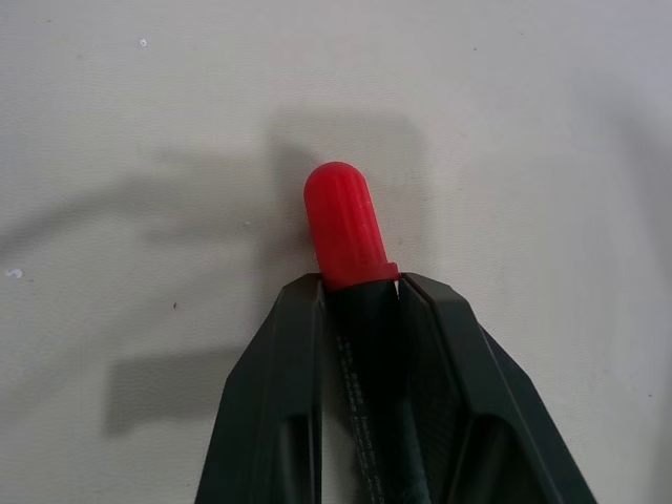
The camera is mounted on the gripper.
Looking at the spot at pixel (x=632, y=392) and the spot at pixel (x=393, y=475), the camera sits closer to the spot at pixel (x=393, y=475).
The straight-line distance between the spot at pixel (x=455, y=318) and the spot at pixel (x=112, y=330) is 0.073 m.
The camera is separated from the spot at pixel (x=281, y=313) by 0.075 m.
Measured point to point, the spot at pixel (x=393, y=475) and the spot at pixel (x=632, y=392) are 0.086 m apart.
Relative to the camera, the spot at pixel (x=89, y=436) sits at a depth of 0.087 m.
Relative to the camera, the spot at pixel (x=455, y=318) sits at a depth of 0.072 m.
